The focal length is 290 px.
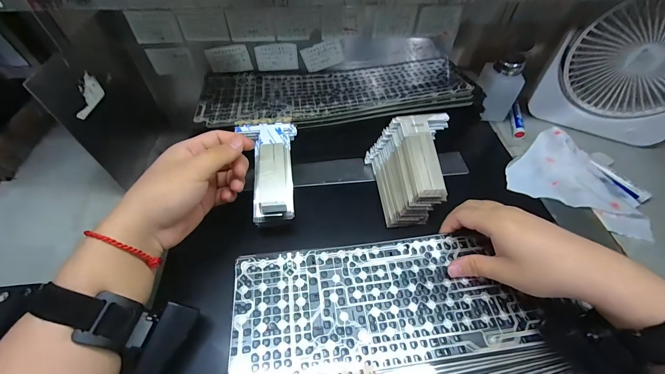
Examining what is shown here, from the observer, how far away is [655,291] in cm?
21.5

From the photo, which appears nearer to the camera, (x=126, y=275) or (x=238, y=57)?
(x=126, y=275)

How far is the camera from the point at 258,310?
0.28 metres

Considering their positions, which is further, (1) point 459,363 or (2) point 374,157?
(2) point 374,157

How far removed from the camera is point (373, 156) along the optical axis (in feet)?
1.36

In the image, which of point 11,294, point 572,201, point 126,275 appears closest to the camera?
point 126,275

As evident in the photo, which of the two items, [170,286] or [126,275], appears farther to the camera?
[170,286]

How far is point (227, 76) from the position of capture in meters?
0.44

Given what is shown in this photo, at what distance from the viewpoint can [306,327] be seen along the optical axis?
27.2 cm

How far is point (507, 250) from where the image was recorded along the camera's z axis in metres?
0.27

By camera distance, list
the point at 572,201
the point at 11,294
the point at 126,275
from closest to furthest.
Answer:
the point at 126,275 < the point at 11,294 < the point at 572,201

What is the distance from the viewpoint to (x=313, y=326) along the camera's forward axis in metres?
0.27

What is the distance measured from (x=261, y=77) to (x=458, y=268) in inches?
14.65

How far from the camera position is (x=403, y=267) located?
0.31m

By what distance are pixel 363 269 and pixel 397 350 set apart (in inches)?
3.17

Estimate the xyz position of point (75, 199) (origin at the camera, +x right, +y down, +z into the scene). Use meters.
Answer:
(-0.349, 0.017, 0.394)

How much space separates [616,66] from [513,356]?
16.77 inches

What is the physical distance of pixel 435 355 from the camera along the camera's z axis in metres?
0.26

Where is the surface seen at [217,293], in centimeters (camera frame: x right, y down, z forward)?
(-12.4, 11.6, 31.4)

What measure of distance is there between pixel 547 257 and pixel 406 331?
0.14 meters

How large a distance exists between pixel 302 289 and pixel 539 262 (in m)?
0.22

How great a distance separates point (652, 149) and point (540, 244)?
1.318ft

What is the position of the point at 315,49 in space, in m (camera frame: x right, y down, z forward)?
(-0.025, -0.203, 0.427)
